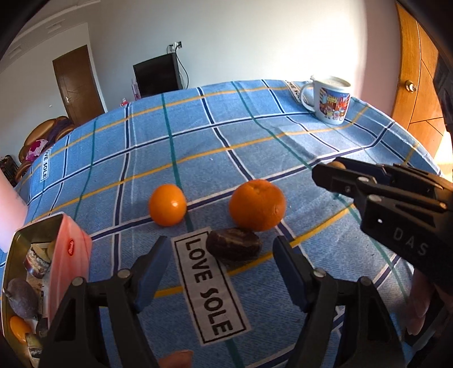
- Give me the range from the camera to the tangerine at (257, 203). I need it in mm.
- Roughly 128 mm from the viewpoint.
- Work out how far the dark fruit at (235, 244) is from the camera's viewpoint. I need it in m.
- It's roughly 0.108 m from the lens.
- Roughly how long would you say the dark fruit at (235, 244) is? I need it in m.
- I make the dark fruit at (235, 244) about 0.038 m.
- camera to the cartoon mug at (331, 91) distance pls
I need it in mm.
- It's 243 mm away.
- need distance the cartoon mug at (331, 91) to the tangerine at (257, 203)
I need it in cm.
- It's about 30.1 cm.
